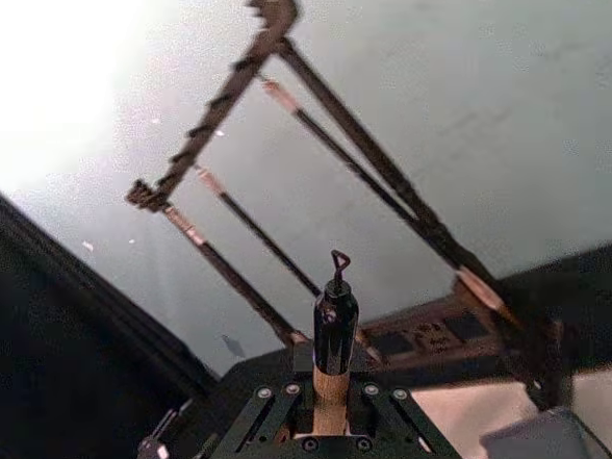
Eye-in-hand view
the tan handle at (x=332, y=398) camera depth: 145 millimeters
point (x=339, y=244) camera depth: 579 millimeters
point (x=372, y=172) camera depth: 476 millimeters
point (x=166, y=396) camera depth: 1057 millimeters
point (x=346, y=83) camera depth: 424 millimeters
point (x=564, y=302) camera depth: 376 millimeters
